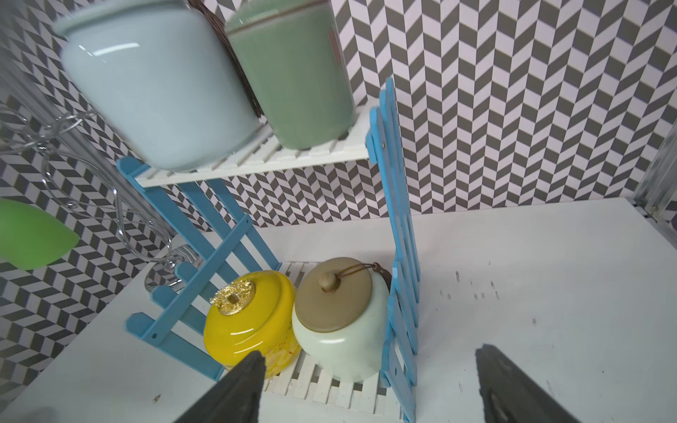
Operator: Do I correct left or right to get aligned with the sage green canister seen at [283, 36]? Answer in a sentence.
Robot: That's left.
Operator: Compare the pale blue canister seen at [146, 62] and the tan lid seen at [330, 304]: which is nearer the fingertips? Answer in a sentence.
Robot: Closer one's the tan lid.
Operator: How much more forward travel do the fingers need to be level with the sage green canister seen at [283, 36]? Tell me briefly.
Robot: About 12.5 cm.
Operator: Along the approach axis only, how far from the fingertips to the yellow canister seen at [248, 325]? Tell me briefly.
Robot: 14.4 cm in the pointing direction.
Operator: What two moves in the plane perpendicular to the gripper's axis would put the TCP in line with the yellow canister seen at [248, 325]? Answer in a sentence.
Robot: It's 13.7 cm to the left and 15.1 cm down.
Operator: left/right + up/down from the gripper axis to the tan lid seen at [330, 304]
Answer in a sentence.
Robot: To line the gripper up with the tan lid seen at [330, 304] in its own frame, it should move 3.2 cm to the left and 11.2 cm down.
